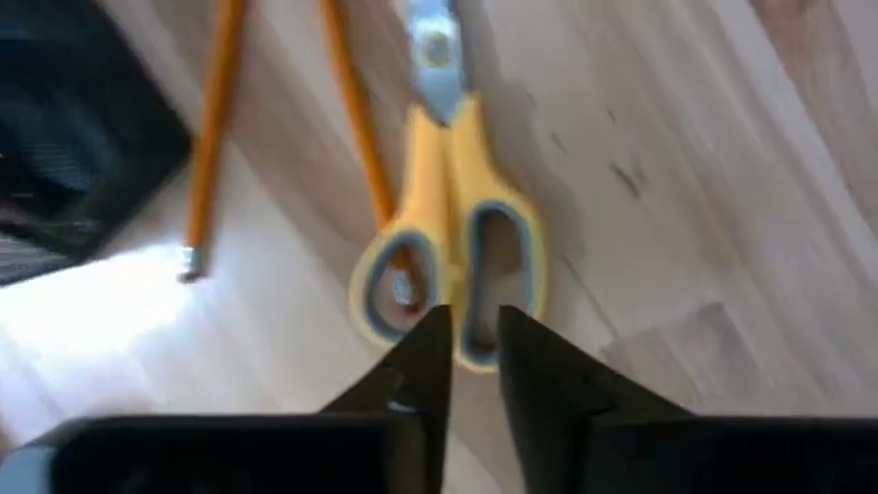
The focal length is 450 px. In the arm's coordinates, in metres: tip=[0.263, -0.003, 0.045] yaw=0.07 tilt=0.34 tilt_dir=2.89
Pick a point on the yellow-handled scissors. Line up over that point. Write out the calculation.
Yellow-handled scissors: pixel (456, 191)
Where the gripper would land: (520, 267)
Gap right in the picture ≈ -0.021 m
Gap up in the picture ≈ 0.028 m
Picture right, in the arm's axes = (cos(yaw), sin(yaw)) = (cos(0.07), sin(0.07)) = (0.998, 0.070)
Picture up, in the arm's axes = (-sin(yaw), cos(yaw)) = (-0.070, 0.998)
Move = gap right * picture right + gap up * picture up = -0.021 * (0.998, 0.070) + 0.028 * (-0.070, 0.998) = (-0.023, 0.026) m
Target = tip + move = (0.263, -0.003) + (-0.023, 0.026) = (0.240, 0.023) m
Distance to move = sqrt((-0.023)^2 + 0.026^2) = 0.035 m
Lined up before the move (within 0.02 m)? 0.035 >= 0.02, so no
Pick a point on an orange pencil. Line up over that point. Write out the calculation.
Orange pencil: pixel (229, 56)
Where the gripper would land: (520, 267)
Gap right in the picture ≈ -0.116 m
Gap up in the picture ≈ 0.078 m
Picture right, in the arm's axes = (cos(yaw), sin(yaw)) = (cos(0.07), sin(0.07)) = (0.998, 0.070)
Picture up, in the arm's axes = (-sin(yaw), cos(yaw)) = (-0.070, 0.998)
Move = gap right * picture right + gap up * picture up = -0.116 * (0.998, 0.070) + 0.078 * (-0.070, 0.998) = (-0.121, 0.070) m
Target = tip + move = (0.263, -0.003) + (-0.121, 0.070) = (0.142, 0.067) m
Distance to move = sqrt((-0.121)^2 + 0.070^2) = 0.140 m
Lined up before the move (within 0.02 m)? 0.140 >= 0.02, so no
